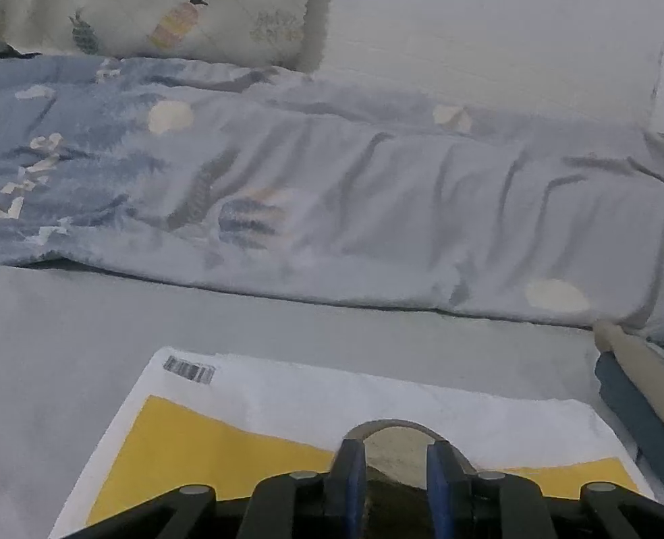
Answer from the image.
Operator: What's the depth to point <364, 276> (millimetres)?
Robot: 622 mm
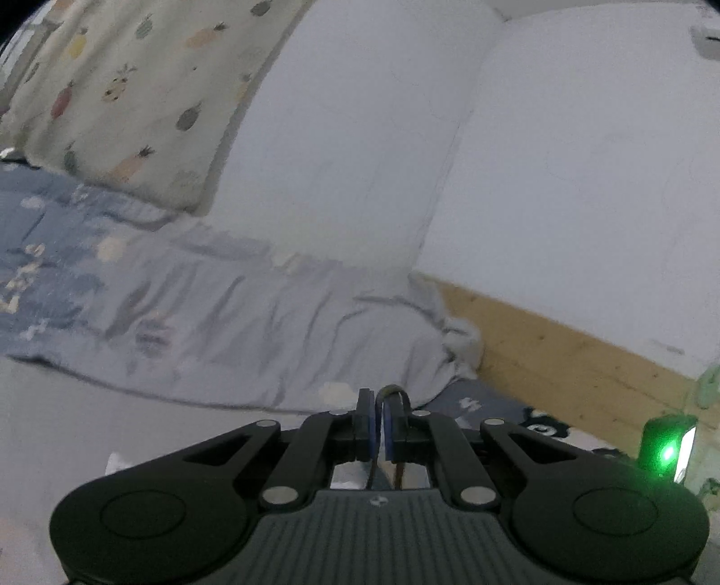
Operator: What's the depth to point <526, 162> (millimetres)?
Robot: 1306 mm
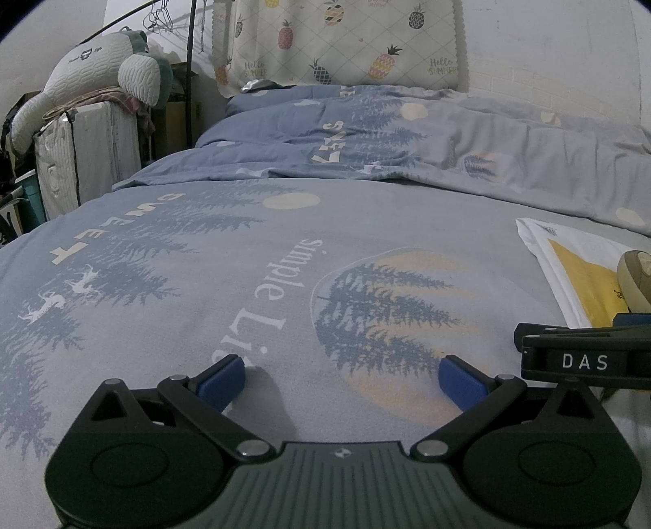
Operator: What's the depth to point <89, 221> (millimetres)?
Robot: 360 mm
